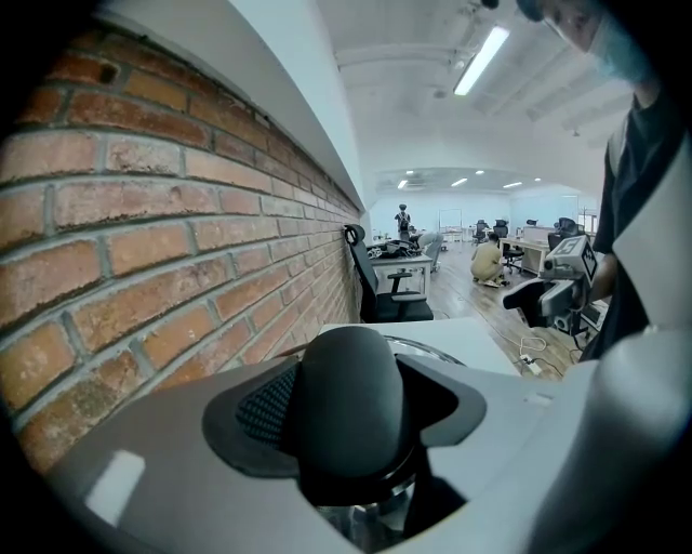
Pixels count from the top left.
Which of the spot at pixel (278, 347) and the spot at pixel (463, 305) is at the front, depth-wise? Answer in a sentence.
When the spot at pixel (278, 347) and the spot at pixel (463, 305) are compared by distance to the camera, the closer is the spot at pixel (278, 347).
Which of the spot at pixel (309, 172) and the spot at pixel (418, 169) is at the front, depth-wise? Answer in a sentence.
When the spot at pixel (309, 172) and the spot at pixel (418, 169) are compared by distance to the camera, the closer is the spot at pixel (309, 172).
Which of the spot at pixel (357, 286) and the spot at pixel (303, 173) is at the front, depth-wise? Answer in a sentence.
When the spot at pixel (357, 286) and the spot at pixel (303, 173) are compared by distance to the camera, the closer is the spot at pixel (303, 173).
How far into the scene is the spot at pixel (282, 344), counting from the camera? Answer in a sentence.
Relative to the camera, the spot at pixel (282, 344) sits at a depth of 37.7 centimeters.
